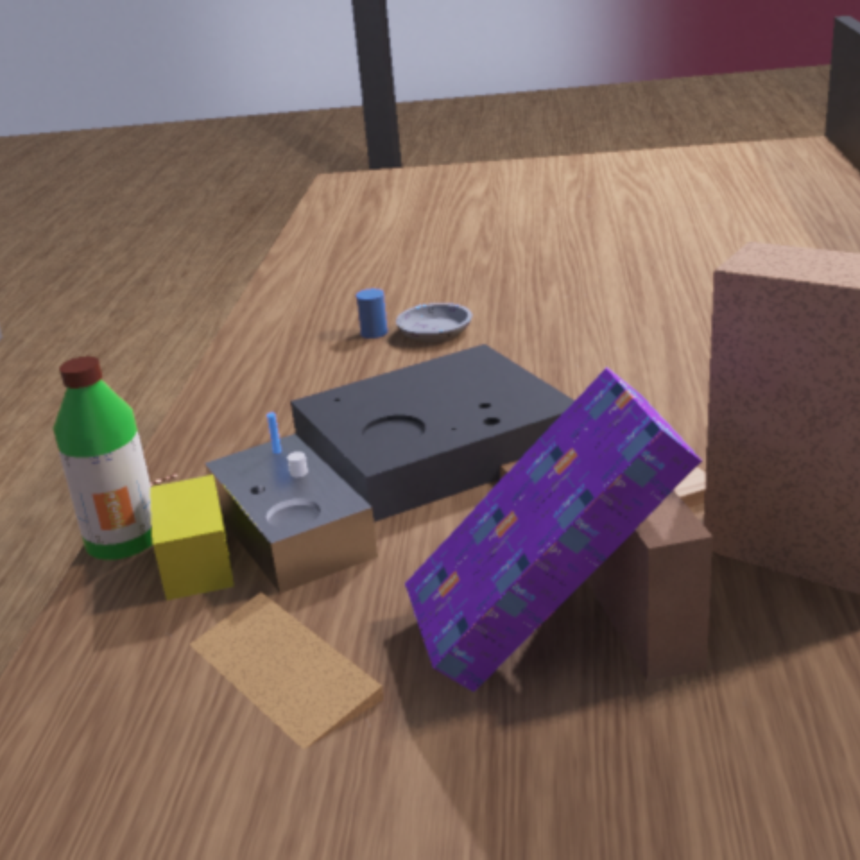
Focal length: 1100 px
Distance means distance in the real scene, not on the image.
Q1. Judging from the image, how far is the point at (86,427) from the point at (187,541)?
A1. 5 inches

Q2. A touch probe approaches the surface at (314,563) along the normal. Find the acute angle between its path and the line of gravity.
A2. 90°

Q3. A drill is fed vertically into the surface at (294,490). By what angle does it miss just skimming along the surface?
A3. 89°

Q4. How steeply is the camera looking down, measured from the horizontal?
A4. 28°

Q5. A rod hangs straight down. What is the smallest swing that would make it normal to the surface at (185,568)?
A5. 90°

